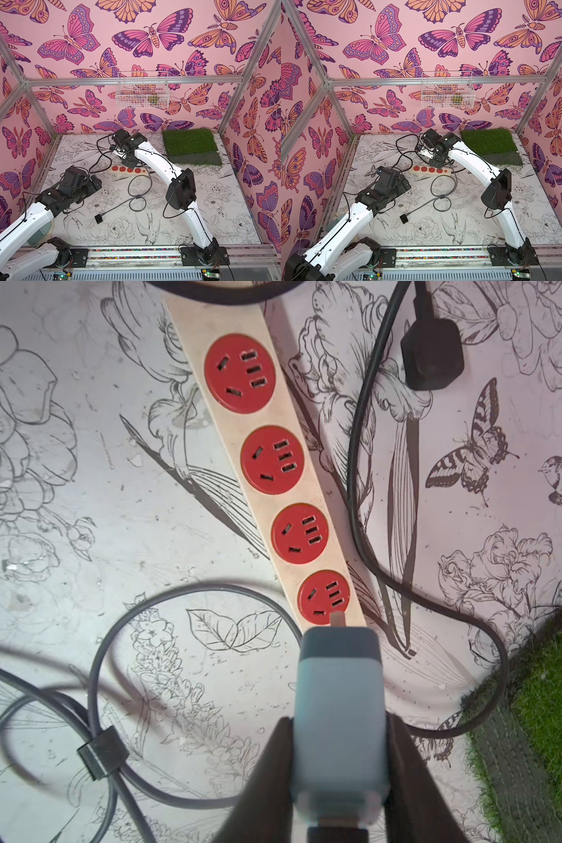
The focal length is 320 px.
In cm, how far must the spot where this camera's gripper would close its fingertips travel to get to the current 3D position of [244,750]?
20.4

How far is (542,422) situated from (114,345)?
324 mm

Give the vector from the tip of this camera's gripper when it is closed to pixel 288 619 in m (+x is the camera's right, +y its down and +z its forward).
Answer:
(-0.010, -0.008, 0.152)

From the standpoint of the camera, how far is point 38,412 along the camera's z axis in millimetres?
198

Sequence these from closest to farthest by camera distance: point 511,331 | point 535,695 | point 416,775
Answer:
point 416,775
point 511,331
point 535,695

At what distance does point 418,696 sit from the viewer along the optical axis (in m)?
0.29

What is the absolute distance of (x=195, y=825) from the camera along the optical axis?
0.914 ft

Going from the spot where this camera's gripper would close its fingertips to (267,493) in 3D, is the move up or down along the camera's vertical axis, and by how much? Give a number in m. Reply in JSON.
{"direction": "up", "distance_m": 0.088}

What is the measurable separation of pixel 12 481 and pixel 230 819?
0.700 feet

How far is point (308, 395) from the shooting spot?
0.691ft

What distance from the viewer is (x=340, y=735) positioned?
81 millimetres

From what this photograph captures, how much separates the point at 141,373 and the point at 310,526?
0.13 metres

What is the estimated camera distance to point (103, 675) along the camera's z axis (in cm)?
23.8

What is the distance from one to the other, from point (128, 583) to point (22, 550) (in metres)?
0.06

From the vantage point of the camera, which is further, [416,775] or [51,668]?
[51,668]

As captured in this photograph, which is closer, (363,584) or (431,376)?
(431,376)

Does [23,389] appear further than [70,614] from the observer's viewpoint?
No

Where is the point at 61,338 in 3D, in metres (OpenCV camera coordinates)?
(-0.113, -0.111, 0.191)

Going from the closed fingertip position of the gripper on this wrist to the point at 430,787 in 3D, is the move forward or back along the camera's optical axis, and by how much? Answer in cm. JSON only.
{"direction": "back", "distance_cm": 3.1}

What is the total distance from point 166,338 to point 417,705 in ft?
1.09

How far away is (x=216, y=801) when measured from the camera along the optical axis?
0.906ft

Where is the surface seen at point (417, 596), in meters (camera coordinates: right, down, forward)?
(0.118, 0.027, 0.253)

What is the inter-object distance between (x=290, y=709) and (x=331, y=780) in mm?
202

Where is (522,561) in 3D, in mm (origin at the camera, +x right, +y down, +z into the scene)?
(237, -1, 270)

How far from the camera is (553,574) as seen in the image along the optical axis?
0.916 ft

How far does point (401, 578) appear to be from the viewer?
254mm

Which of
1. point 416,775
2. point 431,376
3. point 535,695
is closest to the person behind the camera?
point 416,775
